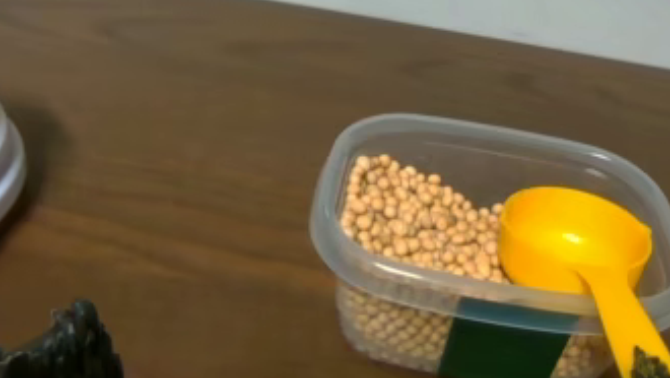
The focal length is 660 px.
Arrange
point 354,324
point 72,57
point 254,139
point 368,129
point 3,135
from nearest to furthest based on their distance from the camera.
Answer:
1. point 354,324
2. point 368,129
3. point 3,135
4. point 254,139
5. point 72,57

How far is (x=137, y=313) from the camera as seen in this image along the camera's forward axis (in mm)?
311

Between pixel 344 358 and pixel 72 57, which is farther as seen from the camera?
pixel 72 57

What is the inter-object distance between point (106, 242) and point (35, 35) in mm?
240

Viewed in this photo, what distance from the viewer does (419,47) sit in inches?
22.25

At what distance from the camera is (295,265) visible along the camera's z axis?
34.2 cm

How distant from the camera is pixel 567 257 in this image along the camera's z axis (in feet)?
0.90

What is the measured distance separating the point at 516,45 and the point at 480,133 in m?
0.30

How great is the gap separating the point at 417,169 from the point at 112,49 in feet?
0.93

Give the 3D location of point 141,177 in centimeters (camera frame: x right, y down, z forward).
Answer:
(-10.6, -0.7, 38.6)

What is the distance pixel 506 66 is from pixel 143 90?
0.29 metres

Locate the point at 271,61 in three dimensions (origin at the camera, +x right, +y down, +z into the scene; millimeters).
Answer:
(-48, -99, 515)

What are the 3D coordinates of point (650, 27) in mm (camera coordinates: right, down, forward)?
(297, -151, 577)

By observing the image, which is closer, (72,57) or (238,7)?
(72,57)

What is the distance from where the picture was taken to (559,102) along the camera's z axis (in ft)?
1.67

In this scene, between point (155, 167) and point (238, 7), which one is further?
point (238, 7)

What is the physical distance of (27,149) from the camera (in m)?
0.40

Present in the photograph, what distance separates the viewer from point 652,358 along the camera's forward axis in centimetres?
21.0

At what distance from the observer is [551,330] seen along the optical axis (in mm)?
239

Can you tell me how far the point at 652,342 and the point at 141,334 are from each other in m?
0.21

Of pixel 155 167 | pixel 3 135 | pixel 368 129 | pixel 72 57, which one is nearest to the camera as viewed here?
pixel 368 129

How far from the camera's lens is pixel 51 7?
54.8 cm
